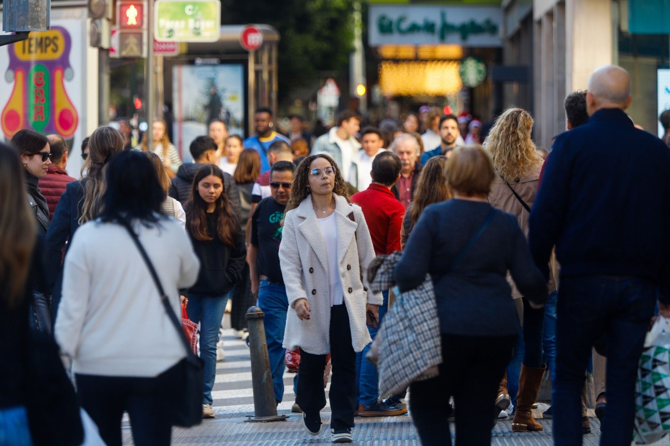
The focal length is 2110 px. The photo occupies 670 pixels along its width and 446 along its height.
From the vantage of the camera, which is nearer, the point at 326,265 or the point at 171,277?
the point at 171,277

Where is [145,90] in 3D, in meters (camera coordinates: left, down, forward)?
(2.53, -1.76, 28.20)

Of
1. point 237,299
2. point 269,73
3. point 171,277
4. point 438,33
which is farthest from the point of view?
point 438,33

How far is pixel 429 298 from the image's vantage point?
30.3 ft

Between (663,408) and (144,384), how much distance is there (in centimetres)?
283

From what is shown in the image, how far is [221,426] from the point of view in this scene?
15422 millimetres

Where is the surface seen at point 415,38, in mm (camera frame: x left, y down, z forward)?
(-2249, -5157, 59000)

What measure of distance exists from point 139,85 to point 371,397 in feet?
134

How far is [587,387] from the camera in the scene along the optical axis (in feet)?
49.8

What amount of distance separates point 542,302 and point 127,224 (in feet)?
6.94

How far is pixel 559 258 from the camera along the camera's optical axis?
33.4 feet

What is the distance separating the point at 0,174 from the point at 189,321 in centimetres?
686

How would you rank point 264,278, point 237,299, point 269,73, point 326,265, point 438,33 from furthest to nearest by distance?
1. point 438,33
2. point 269,73
3. point 237,299
4. point 264,278
5. point 326,265

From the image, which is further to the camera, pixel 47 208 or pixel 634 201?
pixel 47 208

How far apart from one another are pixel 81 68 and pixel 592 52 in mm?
7527

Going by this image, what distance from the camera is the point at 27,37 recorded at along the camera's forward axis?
18141mm

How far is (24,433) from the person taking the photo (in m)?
7.59

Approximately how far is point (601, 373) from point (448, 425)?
14.1ft

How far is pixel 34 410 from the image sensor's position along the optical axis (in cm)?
767

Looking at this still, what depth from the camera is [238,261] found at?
1603 centimetres

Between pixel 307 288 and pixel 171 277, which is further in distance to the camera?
pixel 307 288

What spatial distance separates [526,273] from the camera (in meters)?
9.53

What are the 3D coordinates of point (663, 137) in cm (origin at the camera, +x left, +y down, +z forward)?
(-311, -81, 1998)
